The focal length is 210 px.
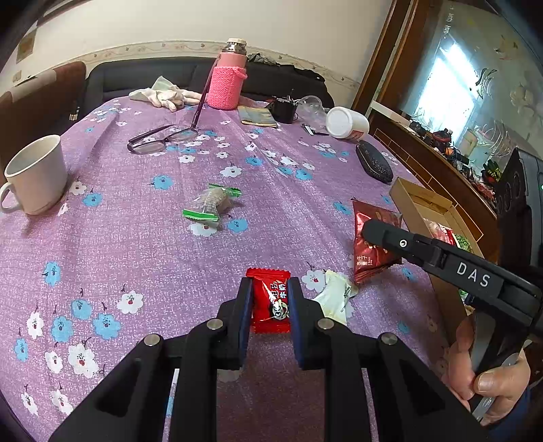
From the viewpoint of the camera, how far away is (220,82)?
38.8 centimetres

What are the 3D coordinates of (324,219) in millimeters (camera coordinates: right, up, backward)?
(63, 11, -234)

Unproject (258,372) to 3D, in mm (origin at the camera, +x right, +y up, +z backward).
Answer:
(-8, -94, -114)

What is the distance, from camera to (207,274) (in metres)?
0.155

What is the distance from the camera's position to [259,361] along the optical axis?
4.68 inches

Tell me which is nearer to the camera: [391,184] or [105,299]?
[105,299]

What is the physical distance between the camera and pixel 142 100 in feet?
1.290

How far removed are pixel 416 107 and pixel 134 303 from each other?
68.68 inches

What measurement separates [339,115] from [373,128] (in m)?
1.058

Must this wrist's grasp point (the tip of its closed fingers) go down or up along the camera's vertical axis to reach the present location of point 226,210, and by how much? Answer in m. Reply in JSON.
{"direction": "up", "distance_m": 0.054}

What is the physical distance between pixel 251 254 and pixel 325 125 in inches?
18.25

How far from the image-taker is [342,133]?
46.5 cm

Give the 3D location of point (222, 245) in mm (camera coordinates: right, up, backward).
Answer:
(-42, -14, -178)

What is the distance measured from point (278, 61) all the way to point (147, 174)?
1.609m

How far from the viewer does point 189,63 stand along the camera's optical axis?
0.967 meters

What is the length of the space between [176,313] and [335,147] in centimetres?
45.0

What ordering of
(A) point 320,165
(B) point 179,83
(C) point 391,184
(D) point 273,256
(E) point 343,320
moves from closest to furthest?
(E) point 343,320, (D) point 273,256, (A) point 320,165, (C) point 391,184, (B) point 179,83

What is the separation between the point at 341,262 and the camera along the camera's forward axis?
19.6 cm

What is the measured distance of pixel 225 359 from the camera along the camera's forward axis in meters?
0.065

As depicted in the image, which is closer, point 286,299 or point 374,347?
point 374,347

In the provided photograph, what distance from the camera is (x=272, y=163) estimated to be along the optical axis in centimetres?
28.7

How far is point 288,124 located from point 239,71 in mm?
180

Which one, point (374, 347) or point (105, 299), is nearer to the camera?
point (374, 347)

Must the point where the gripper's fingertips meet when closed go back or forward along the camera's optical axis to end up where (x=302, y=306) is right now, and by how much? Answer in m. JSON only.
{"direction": "back", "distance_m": 0.038}

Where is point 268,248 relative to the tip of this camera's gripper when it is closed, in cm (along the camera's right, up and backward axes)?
(-0.1, 1.7, -5.9)

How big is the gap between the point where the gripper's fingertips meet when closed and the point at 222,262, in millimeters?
53

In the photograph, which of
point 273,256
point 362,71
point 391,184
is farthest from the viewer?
point 362,71
